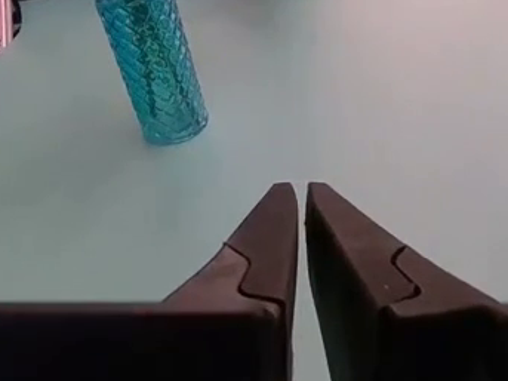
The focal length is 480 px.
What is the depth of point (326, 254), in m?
0.081
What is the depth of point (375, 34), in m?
0.441
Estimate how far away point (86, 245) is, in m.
0.283
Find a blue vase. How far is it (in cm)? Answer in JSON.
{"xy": [136, 5], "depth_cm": 31.2}
